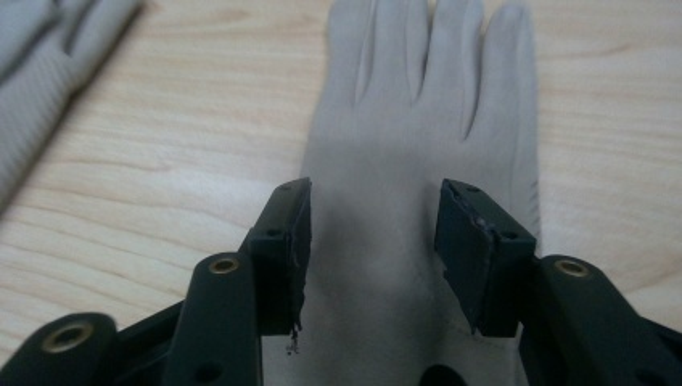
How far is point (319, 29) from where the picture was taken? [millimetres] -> 173
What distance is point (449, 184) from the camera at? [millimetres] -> 94
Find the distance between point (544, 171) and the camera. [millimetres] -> 130
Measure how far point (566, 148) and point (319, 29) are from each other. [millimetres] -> 123
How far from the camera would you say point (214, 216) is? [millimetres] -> 129
